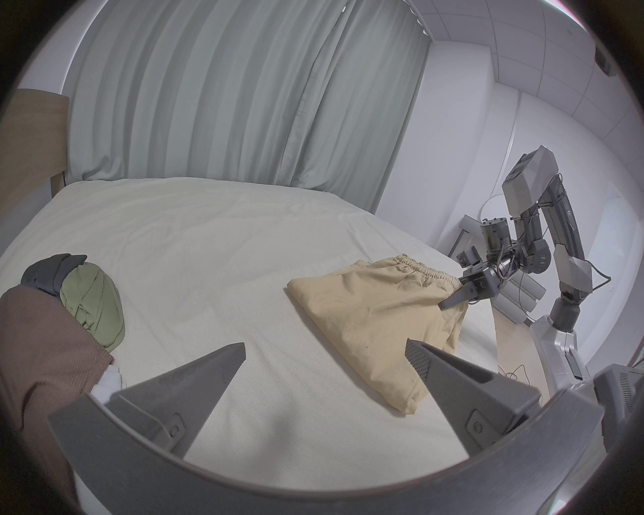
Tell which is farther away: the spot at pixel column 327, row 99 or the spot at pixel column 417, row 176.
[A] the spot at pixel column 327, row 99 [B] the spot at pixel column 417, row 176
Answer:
B
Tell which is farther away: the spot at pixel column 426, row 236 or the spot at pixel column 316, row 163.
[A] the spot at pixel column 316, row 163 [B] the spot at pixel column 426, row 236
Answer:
B
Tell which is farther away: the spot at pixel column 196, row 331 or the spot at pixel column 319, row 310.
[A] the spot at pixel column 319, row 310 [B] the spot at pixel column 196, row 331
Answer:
A
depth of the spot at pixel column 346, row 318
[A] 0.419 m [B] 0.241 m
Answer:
B
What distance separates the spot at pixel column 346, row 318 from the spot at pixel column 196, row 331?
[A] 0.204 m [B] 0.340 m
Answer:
A
